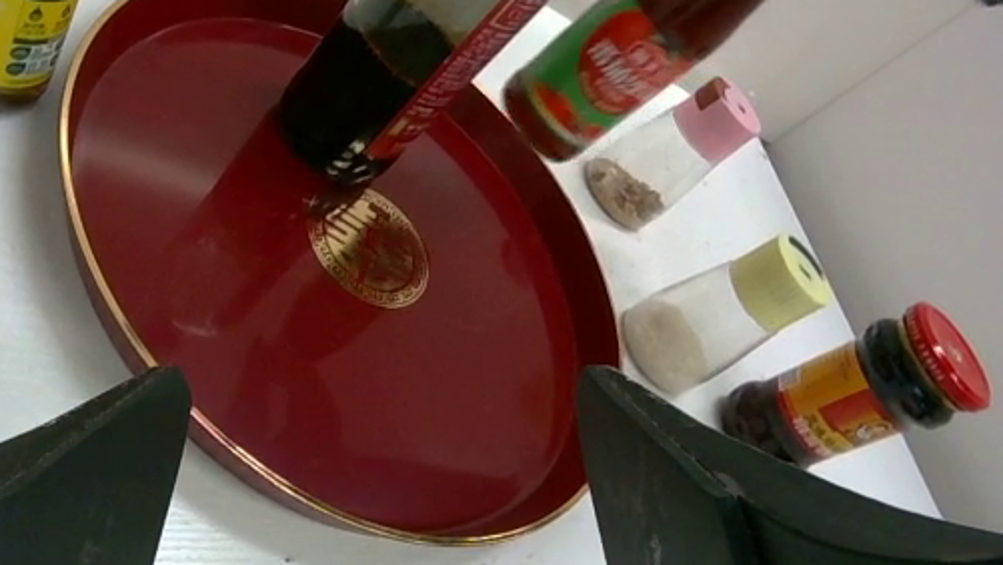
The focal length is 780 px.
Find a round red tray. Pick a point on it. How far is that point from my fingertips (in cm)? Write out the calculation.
Where the fingertips would meet: pixel (378, 385), depth ≈ 14.9 cm
Round red tray: pixel (179, 167), depth ≈ 32.9 cm
Ahead = object depth − fingertip depth = 32.9 − 14.9 = 18.0 cm
Right of the fingertips ≈ -9.0 cm
Down from the fingertips ≈ -7.2 cm
Total distance = √(ahead² + right² + down²) = √(18.0² + (-9.0)² + (-7.2)²) = 21.4 cm
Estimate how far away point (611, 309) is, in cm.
44.1
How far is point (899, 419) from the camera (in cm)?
43.3
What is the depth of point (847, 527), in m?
0.07
